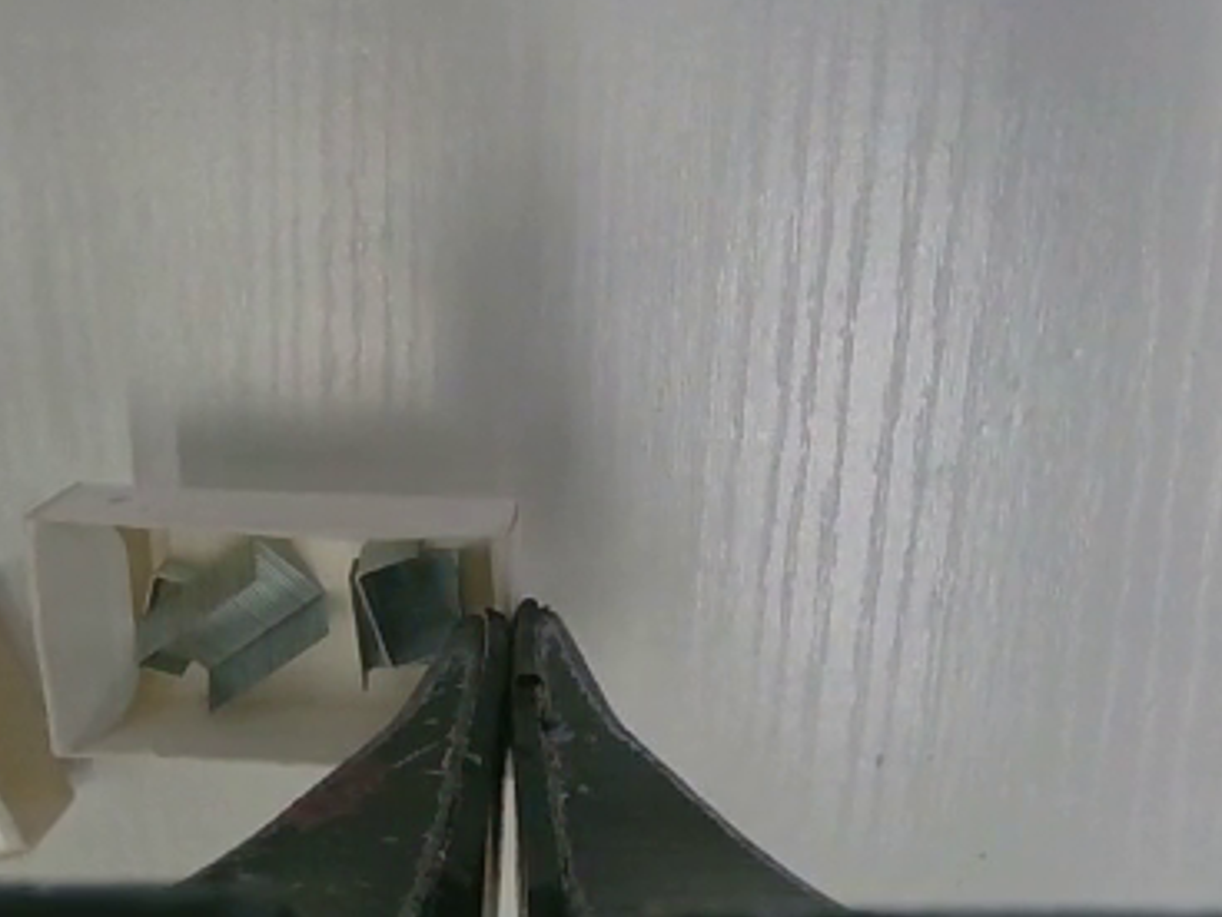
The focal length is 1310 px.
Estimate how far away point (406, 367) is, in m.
0.16
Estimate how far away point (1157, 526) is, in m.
0.17
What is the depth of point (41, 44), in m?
0.15
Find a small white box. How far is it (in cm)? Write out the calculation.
Location: (97, 536)
Edges: (267, 757), (274, 491)
Span in the image = √((274 - 267)² + (757 - 491)²) = 266 px
Real span ≈ 3.1 cm
Depth = focal length × real span / span in the image = 1310 × 3.1 / 266 = 15.3 cm
